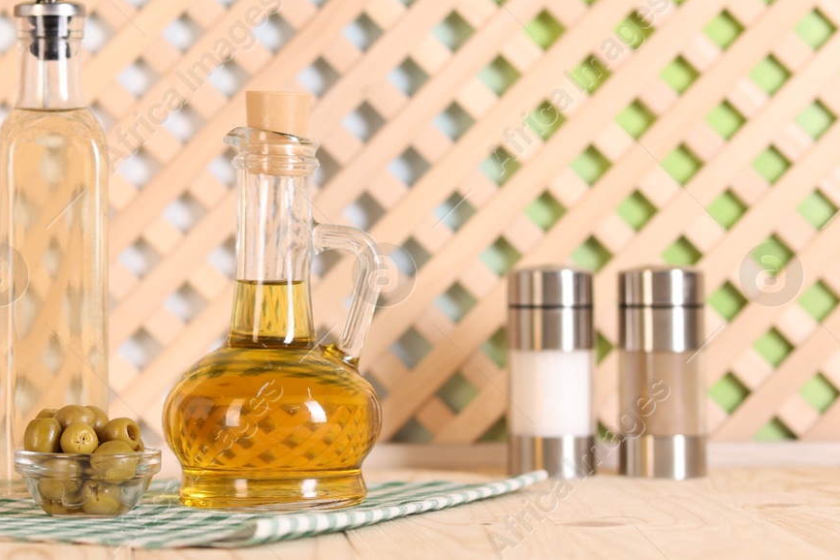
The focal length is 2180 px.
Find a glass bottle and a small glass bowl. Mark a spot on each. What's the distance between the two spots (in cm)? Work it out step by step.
Glass bottle: at (48, 226), depth: about 116.8 cm
Small glass bowl: at (87, 482), depth: about 107.9 cm
Offset across the image: about 12.3 cm
Depth offset = 116.8 - 107.9 = 8.9 cm
Total distance = sqrt(offset across the image^2 + depth offset^2) = sqrt(12.3^2 + 8.9^2) = 15.2 cm
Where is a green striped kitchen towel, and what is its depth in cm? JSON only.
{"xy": [126, 526], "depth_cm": 105.0}
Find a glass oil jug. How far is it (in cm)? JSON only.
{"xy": [273, 347], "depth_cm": 111.5}
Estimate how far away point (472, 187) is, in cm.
135.9
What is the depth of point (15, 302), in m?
1.157
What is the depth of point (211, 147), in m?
1.343
